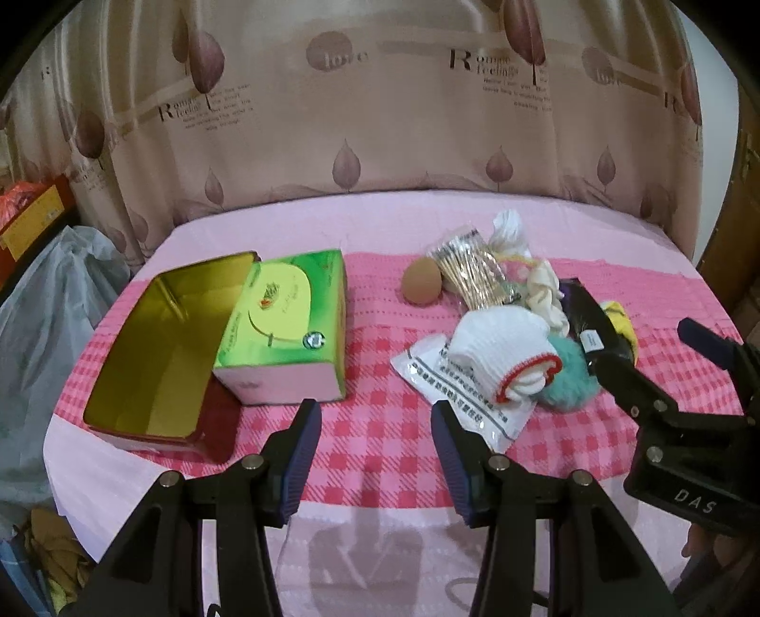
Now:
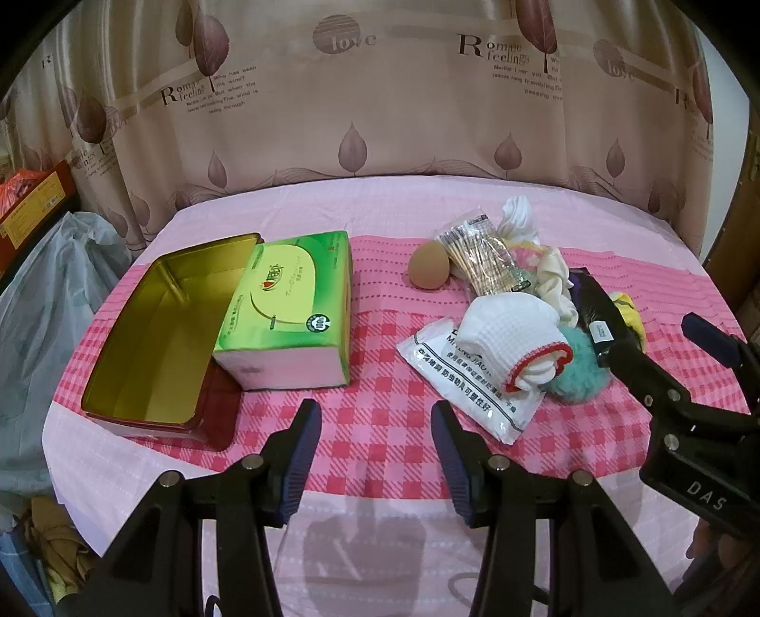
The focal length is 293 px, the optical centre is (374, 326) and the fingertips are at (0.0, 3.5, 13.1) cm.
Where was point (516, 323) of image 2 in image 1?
[506, 336]
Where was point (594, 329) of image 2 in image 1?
[585, 338]
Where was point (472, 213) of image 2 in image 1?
[463, 228]
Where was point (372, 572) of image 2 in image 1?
[373, 578]
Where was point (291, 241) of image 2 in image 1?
[287, 260]
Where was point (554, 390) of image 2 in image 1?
[545, 399]
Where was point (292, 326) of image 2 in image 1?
[289, 343]
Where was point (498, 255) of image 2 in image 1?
[489, 269]
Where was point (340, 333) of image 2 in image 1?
[335, 349]
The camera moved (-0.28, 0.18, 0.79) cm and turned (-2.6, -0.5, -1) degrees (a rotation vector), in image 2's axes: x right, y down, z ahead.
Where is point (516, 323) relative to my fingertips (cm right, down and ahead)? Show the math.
In image 1: (506, 336)
Lens distortion: small
With the camera's turn undone = (506, 336) rotated by (2.6, 0.5, 1) degrees = (509, 325)
Disparity in x = 509 - 516 = -7 px, too small to triangulate
Estimated depth ≈ 19.3 cm
Right of the camera ≈ 10.2 cm
Down from the camera ≈ -0.2 cm
Offset = (right, down, depth) - fingertips = (10.2, -0.2, 19.3) - (0.0, 3.5, 13.1) = (10.2, -3.7, 6.2) cm
Between the fingers? no
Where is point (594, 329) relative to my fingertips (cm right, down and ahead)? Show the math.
In image 1: (585, 338)
Lens distortion: too large to triangulate
Estimated depth ≈ 20.7 cm
Right of the camera ≈ 19.6 cm
Down from the camera ≈ 0.2 cm
Offset = (right, down, depth) - fingertips = (19.6, 0.2, 20.7) - (0.0, 3.5, 13.1) = (19.6, -3.3, 7.6) cm
Between the fingers? no
